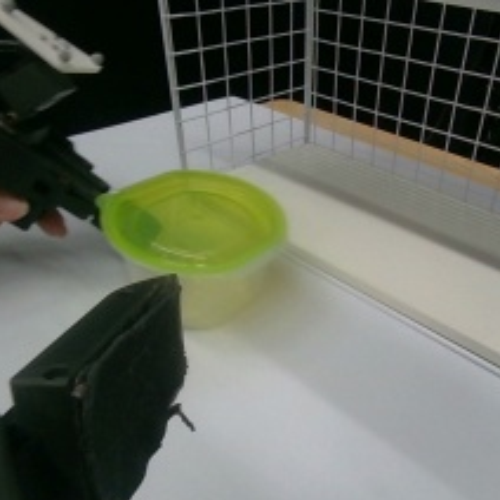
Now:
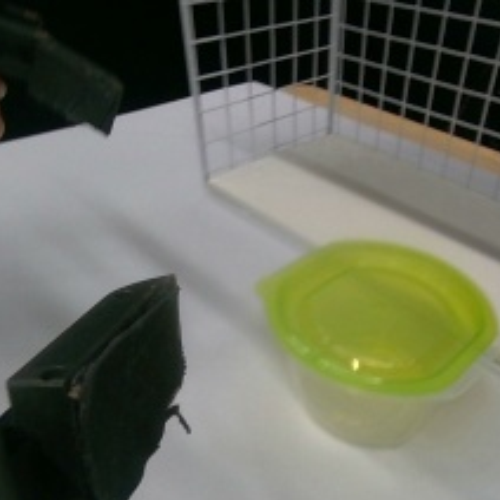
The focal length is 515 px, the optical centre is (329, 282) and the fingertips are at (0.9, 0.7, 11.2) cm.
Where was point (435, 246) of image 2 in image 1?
[409, 244]
